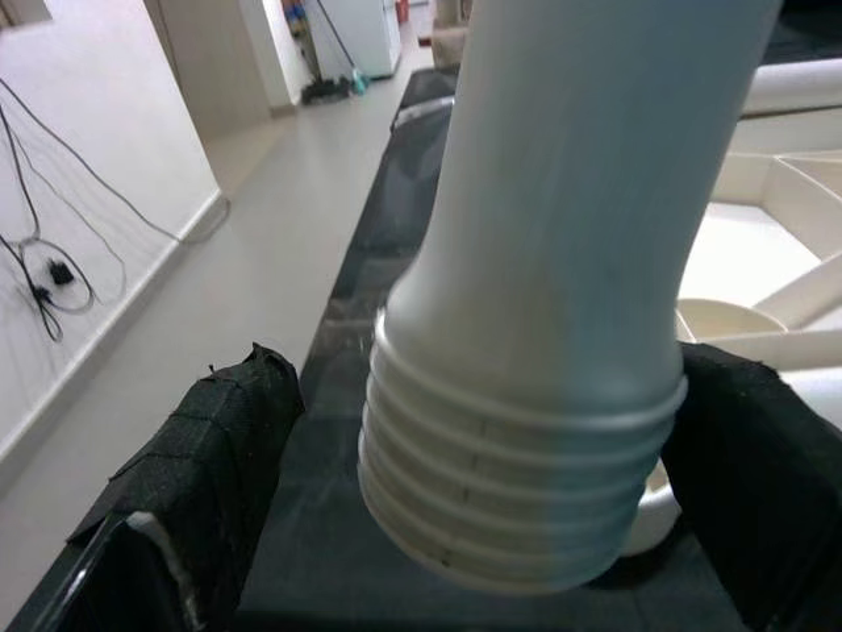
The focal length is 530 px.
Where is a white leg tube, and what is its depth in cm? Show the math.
Position in the image: (528, 381)
Edge pixels: (424, 244), (672, 304)
Apparent size = √((672 − 424)² + (304 − 244)²) = 255 px
Physical size ≈ 3.7 cm
Distance = focal length × physical size / apparent size = 530 × 3.7 / 255 = 7.7 cm
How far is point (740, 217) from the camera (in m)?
0.339
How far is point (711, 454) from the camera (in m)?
0.075
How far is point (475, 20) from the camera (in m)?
0.069
